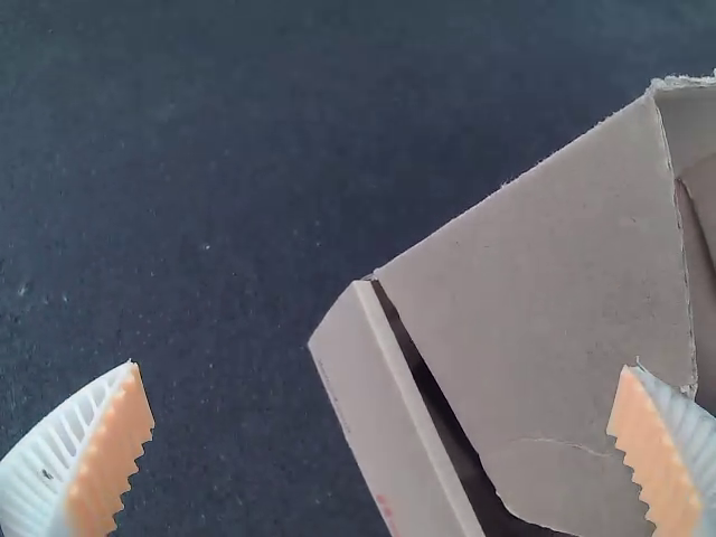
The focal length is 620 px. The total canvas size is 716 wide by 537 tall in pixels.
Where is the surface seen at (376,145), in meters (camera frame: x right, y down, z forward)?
(-0.005, -0.069, 0.316)

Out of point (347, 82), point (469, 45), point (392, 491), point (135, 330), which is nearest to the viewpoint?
point (392, 491)

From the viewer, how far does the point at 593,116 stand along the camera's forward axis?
0.376m

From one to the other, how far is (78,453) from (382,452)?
144 millimetres

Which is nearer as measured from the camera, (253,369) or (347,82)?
(253,369)

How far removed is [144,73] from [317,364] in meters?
0.179

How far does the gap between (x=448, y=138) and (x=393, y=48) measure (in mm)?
67

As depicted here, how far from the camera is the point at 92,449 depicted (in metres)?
0.094

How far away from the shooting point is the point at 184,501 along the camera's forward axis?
231 millimetres

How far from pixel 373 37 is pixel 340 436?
227mm

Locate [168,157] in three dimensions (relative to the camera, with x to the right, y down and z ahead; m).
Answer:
(-0.106, -0.059, 0.279)

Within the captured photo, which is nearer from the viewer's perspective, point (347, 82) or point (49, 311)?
point (49, 311)

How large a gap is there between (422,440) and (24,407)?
17.4 cm

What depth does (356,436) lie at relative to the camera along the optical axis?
0.808 ft

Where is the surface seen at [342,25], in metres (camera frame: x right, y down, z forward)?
(-0.025, -0.151, 0.339)

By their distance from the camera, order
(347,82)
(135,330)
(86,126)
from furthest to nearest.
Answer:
(347,82)
(86,126)
(135,330)

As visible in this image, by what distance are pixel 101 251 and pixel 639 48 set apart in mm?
414

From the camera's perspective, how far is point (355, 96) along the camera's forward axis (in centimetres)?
32.3

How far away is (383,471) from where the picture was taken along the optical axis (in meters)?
0.227

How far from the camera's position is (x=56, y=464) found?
3.45 inches

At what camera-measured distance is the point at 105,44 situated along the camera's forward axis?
288 mm

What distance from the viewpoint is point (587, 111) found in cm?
37.6

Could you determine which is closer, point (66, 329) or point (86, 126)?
point (66, 329)
